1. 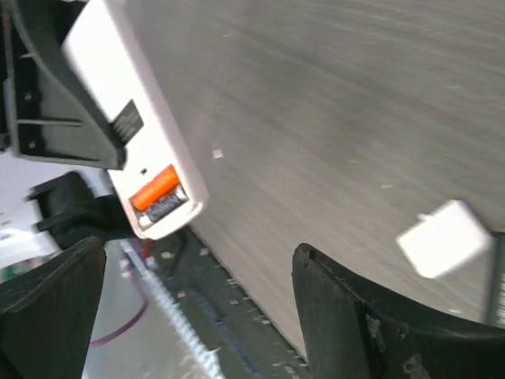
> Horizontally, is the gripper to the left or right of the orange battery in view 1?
Right.
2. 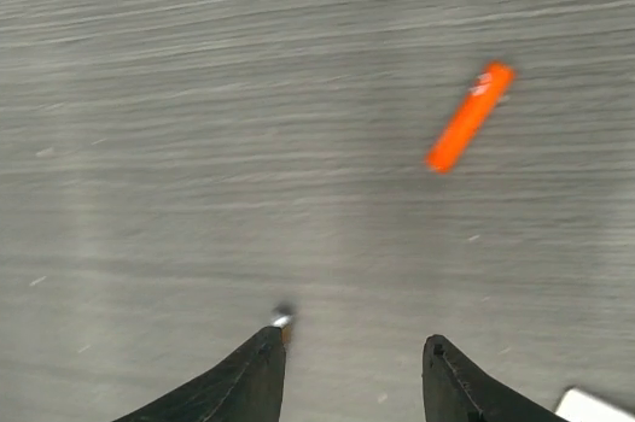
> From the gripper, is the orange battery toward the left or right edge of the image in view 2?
Right.
